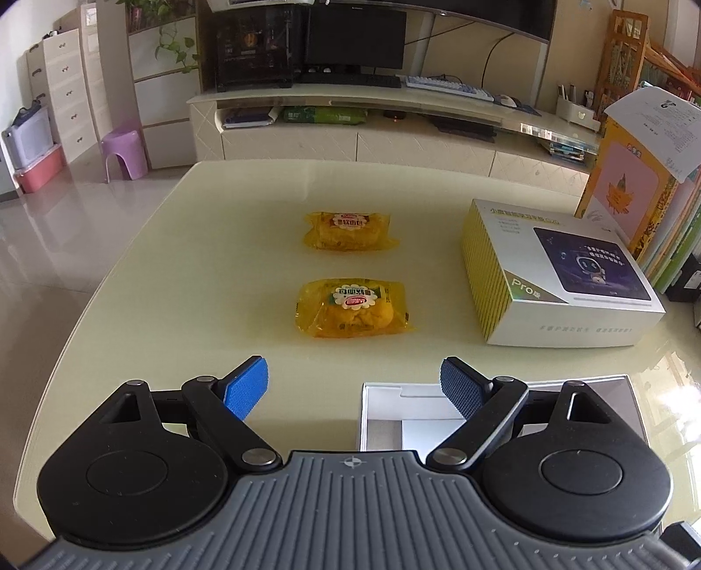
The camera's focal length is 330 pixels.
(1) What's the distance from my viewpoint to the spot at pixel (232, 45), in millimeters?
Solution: 1015 millimeters
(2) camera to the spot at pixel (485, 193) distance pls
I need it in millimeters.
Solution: 525 millimeters
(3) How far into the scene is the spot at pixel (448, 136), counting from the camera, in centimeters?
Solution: 117.8 centimeters
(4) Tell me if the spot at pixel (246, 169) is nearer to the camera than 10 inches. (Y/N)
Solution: N
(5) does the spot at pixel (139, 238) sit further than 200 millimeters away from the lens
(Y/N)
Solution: Y
